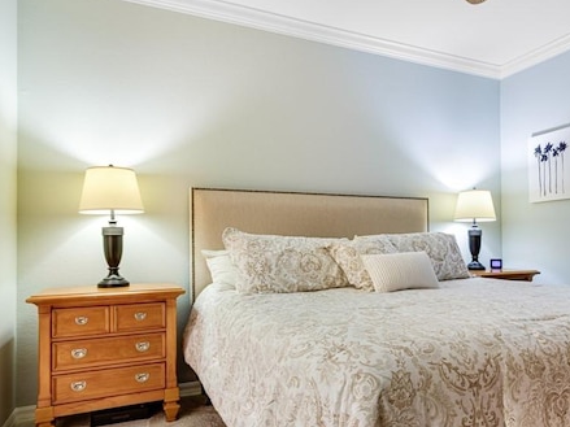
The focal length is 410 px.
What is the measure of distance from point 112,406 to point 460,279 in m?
2.35

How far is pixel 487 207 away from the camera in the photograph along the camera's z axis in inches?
139

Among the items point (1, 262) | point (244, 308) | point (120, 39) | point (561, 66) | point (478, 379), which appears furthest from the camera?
point (561, 66)

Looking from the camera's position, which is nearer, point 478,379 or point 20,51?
point 478,379

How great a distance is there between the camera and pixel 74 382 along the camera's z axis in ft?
7.37

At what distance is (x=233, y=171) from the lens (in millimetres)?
3154

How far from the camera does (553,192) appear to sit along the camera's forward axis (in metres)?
3.47

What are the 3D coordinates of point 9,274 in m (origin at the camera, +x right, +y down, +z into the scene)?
(-1.58, 0.36, 2.52)

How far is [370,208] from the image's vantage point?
342cm

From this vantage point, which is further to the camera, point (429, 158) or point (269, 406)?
point (429, 158)

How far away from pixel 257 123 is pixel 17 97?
152 centimetres

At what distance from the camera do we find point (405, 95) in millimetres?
3751

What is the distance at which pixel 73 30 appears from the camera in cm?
286

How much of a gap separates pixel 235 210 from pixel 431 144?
2.05m

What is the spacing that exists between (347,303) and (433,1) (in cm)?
241

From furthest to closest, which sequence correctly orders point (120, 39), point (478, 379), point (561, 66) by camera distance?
point (561, 66) → point (120, 39) → point (478, 379)

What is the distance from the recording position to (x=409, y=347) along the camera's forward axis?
1132 mm

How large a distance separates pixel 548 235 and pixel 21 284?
4150mm

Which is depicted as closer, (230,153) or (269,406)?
(269,406)

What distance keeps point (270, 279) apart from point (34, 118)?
1805 millimetres

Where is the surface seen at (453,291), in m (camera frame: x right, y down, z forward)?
(0.95, 0.44, 2.19)

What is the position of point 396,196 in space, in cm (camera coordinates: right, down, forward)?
(103, -15, 364)

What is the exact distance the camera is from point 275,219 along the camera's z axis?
10.2ft
